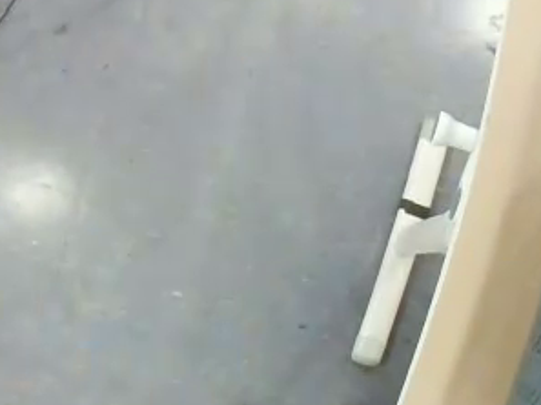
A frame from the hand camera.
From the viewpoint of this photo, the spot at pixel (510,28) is 0.5m away.
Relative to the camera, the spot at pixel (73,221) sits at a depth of 1.4m.
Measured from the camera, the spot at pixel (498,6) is 1.4m away.
